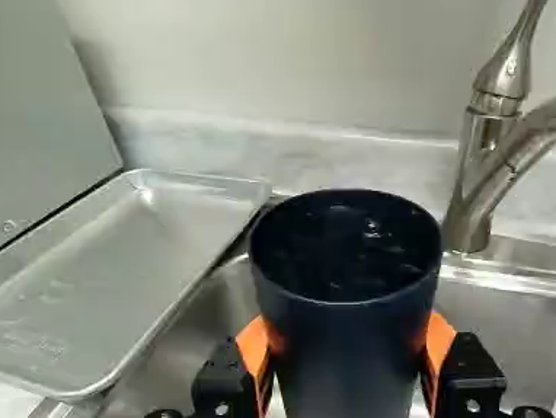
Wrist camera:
1. Tell which is farther away: the spot at pixel (373,178) or the spot at pixel (187,178). Return JSON.
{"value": "spot at pixel (187,178)"}
2. Next, the distance between the spot at pixel (555,114) and the spot at pixel (187,178). In cm, please. Return JSON.
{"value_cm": 47.0}
3. What's farther from the viewpoint: the spot at pixel (370,108) or the spot at pixel (262,364)? Return JSON.
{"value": "spot at pixel (370,108)"}
4. Report the point-to-point distance between the spot at pixel (262,364) and the spot at pixel (51,297). In cm, please. Return JSON.
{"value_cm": 34.3}
5. What distance is the spot at pixel (51,297) from the camera at, in cm? Return JSON.
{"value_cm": 39.7}
6. Give me the direct distance from the spot at pixel (370,108) to the spot at pixel (482,168). In cm, please. Return JSON.
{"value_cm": 19.6}
7. What's nearer the camera in this picture, the spot at pixel (482,168) or the spot at pixel (555,114)? Return JSON.
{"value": "spot at pixel (555,114)"}
